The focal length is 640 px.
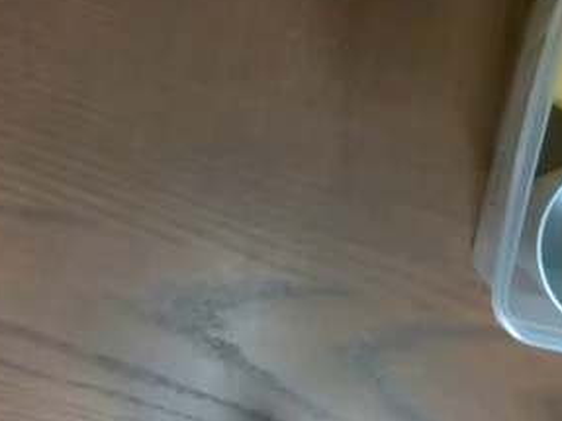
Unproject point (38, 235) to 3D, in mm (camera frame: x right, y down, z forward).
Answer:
(-121, 14, 345)

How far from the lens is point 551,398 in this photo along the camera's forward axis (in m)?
0.330

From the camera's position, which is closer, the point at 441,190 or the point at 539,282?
the point at 539,282

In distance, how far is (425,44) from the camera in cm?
32.0

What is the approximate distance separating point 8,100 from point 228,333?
0.519 feet

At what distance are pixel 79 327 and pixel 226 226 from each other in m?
0.094

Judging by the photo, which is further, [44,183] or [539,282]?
[44,183]

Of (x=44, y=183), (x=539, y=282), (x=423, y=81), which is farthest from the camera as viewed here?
(x=44, y=183)

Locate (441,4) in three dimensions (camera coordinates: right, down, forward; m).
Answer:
(0.081, -0.104, 0.317)

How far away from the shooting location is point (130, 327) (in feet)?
1.135

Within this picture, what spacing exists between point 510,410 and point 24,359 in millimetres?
261

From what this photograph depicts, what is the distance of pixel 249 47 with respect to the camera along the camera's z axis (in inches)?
12.91

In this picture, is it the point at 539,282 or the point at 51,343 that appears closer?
the point at 539,282

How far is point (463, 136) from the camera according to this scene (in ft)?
1.056

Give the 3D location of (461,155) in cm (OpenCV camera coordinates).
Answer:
(9.4, -2.9, 32.3)

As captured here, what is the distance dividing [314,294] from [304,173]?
64mm

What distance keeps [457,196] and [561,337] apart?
0.112m

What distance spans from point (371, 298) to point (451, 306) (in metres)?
0.044

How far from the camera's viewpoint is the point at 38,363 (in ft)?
1.154

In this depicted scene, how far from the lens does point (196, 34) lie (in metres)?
0.330

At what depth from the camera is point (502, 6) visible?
31.5 cm

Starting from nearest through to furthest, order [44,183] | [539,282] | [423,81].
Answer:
1. [539,282]
2. [423,81]
3. [44,183]

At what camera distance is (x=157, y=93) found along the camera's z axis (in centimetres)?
33.4
